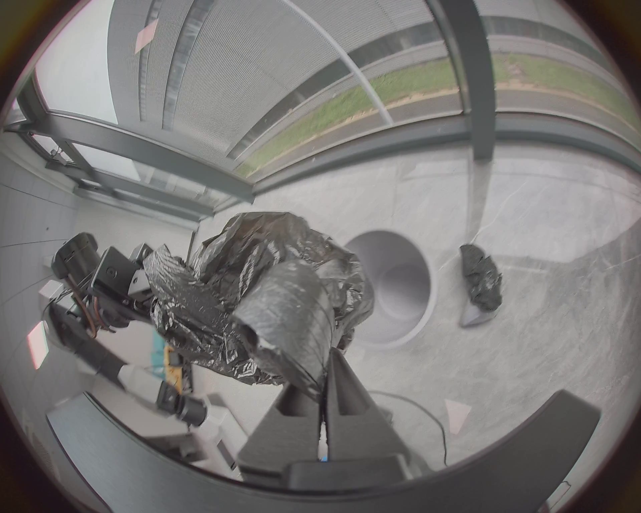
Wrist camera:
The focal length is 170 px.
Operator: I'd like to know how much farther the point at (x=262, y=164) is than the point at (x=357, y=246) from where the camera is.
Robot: about 62.2 cm
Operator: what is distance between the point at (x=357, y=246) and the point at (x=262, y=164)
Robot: about 95.7 cm
